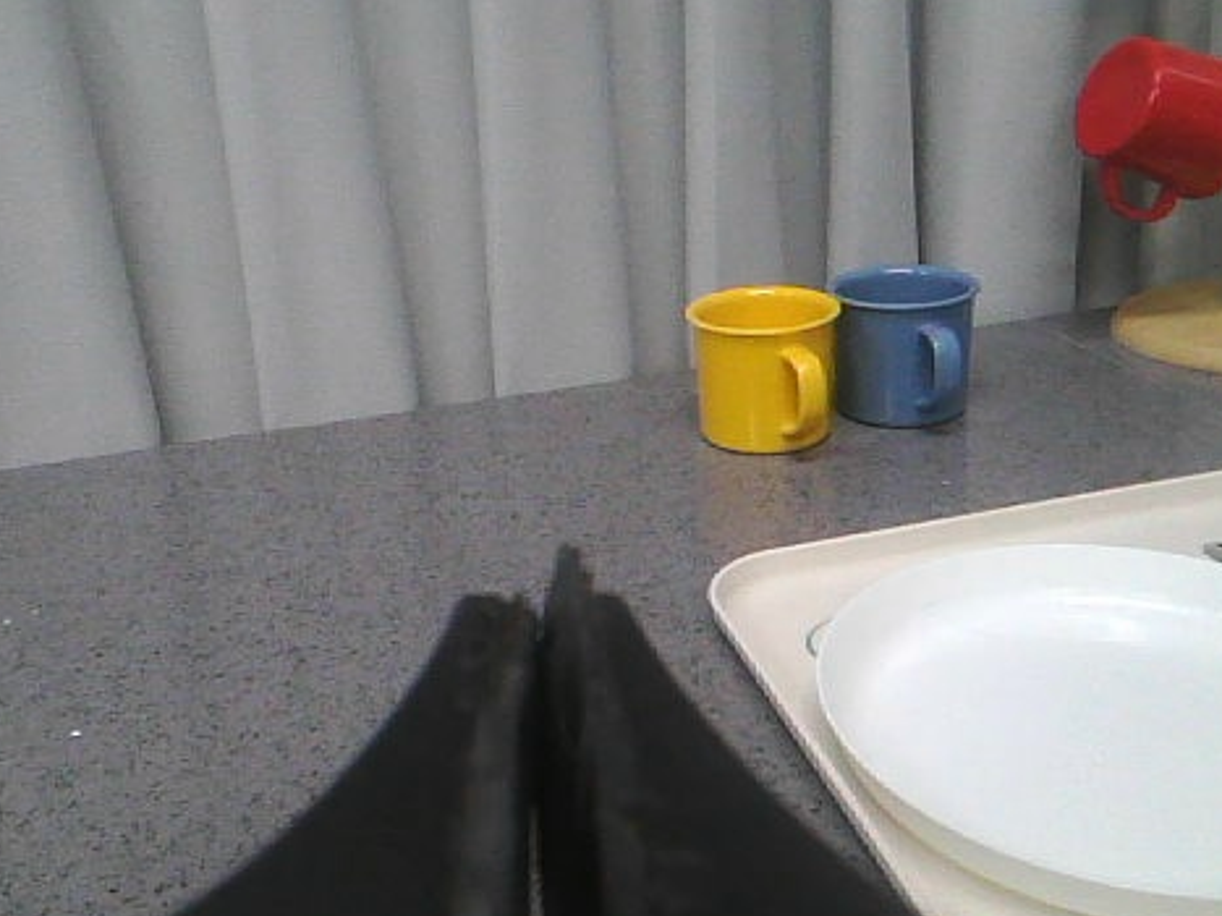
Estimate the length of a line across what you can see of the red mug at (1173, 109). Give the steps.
True size ≈ 9.8 cm
Endpoints: (1148, 220), (1188, 49)
Size in the image = √((1188 − 1148)² + (220 − 49)²) = 176 px
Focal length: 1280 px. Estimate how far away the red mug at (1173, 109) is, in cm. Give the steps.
Distance = focal length × true size / size in the image = 1280 × 9.8 / 176 = 71.3 cm
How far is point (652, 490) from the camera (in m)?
0.627
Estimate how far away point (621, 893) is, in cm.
7.0
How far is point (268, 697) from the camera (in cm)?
48.0
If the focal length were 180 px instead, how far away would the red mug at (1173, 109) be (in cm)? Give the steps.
Distance = focal length × true size / size in the image = 180 × 9.8 / 176 = 10.0 cm
